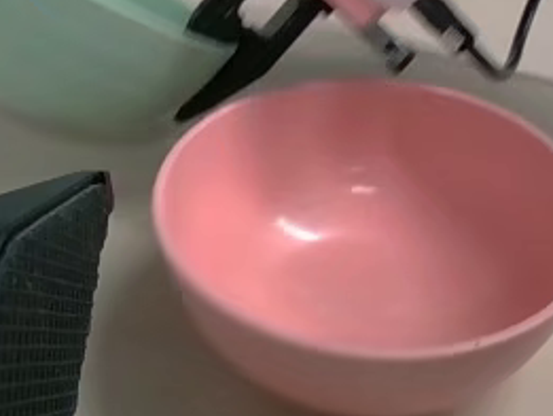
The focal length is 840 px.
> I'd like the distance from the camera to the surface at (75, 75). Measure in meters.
0.324 m
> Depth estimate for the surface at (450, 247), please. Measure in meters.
0.319 m
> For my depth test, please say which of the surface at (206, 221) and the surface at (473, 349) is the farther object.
The surface at (206, 221)
